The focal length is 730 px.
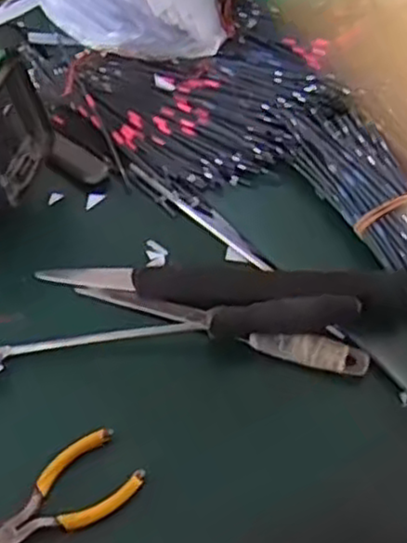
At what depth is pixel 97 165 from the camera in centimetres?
61.0

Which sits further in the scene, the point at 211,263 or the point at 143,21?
the point at 143,21

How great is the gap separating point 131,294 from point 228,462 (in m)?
0.144

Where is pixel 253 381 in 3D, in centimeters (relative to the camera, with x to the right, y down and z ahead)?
(3.4, 7.3, 49.1)

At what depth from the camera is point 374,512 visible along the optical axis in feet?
1.467

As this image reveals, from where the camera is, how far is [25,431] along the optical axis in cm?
48.6

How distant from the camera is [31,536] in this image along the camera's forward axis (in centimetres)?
43.2

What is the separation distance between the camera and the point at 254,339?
0.509 m

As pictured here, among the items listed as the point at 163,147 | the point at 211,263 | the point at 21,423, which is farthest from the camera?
the point at 163,147

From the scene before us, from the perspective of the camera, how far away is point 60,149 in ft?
2.013

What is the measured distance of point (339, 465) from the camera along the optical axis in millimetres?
463

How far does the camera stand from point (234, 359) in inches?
19.72

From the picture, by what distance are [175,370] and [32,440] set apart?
102 mm

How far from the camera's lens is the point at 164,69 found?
65.6 cm

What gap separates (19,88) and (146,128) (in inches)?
4.42

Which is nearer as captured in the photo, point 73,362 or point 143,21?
point 73,362

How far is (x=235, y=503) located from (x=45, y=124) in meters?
0.328

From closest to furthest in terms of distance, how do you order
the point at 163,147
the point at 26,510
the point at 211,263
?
1. the point at 26,510
2. the point at 211,263
3. the point at 163,147

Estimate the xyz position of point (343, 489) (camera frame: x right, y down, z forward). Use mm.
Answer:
(88, 137, 456)

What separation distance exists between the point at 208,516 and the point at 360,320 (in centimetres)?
16.6

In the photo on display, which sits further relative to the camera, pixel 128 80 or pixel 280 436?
pixel 128 80

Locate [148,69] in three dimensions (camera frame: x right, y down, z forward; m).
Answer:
(-0.049, -0.182, 0.655)

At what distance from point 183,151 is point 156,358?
19.7 centimetres
